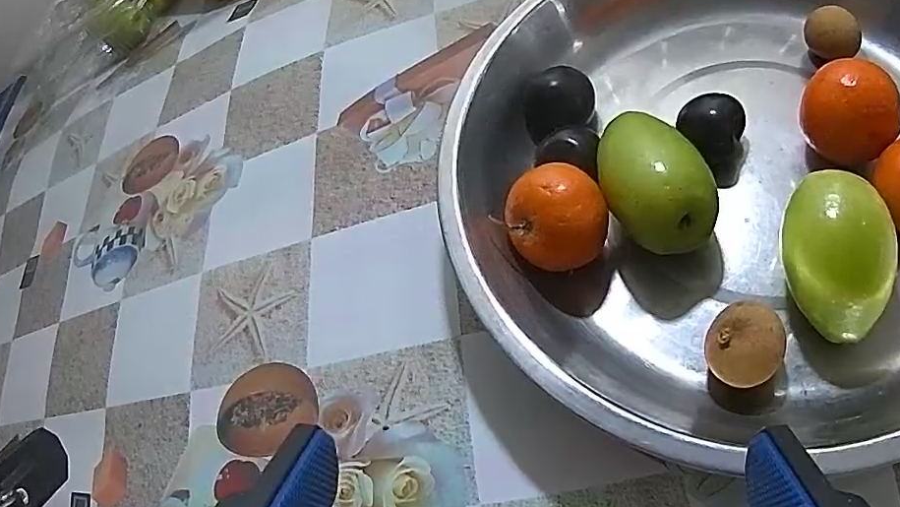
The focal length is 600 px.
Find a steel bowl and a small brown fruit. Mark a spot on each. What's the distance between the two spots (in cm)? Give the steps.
Steel bowl: at (663, 19), depth ~ 25.4 cm
Small brown fruit: at (745, 343), depth ~ 17.0 cm
Gap in the image plane ~ 13.6 cm
Depth gap = 25.4 - 17.0 = 8.4 cm
Distance = sqrt(gap in the image plane**2 + depth gap**2) = sqrt(13.6**2 + 8.4**2) = 16.0 cm
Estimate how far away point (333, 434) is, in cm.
21.0
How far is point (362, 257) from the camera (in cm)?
24.3
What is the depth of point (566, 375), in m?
0.168
